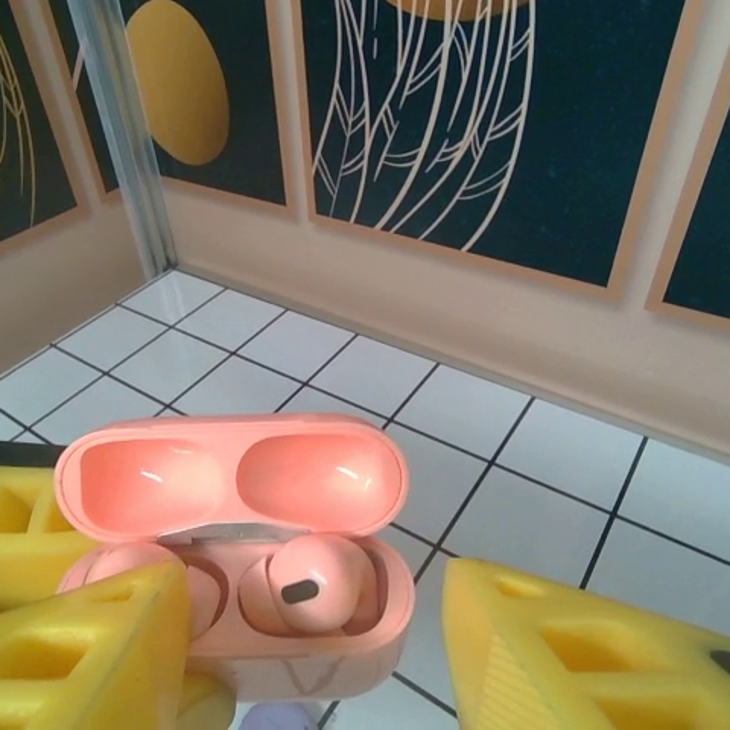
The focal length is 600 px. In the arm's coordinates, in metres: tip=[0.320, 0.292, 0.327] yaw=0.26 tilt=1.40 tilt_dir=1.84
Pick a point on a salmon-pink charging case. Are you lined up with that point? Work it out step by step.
Salmon-pink charging case: at (326, 662)
Going straight down, the gripper lands at: (315, 593)
Offset right in the picture ≈ 0.000 m
Offset up in the picture ≈ -0.006 m
Picture right, in the arm's axes = (cos(yaw), sin(yaw)) = (cos(0.26), sin(0.26)) = (0.966, 0.257)
Picture up, in the arm's axes = (-sin(yaw), cos(yaw)) = (-0.257, 0.966)
Move = offset right × picture right + offset up × picture up = 0.000 × (0.966, 0.257) + (-0.006) × (-0.257, 0.966) = (0.002, -0.006) m
Goal = tip + move = (0.320, 0.292) + (0.002, -0.006) = (0.322, 0.286) m
Distance to move = √(0.002² + (-0.006)²) = 0.006 m
Lined up (within 0.02 m)? 0.006 < 0.02, so yes
